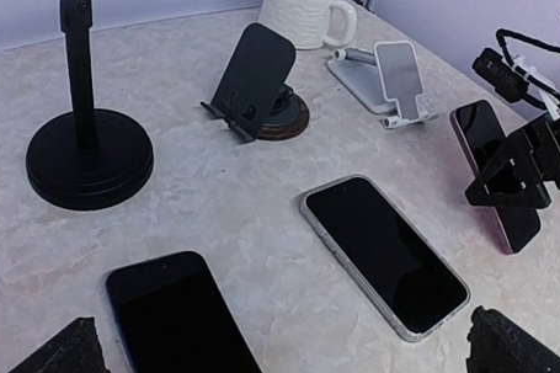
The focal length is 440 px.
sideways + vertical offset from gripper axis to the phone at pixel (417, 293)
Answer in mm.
102 to the right, then 154 down

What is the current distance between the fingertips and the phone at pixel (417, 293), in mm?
238

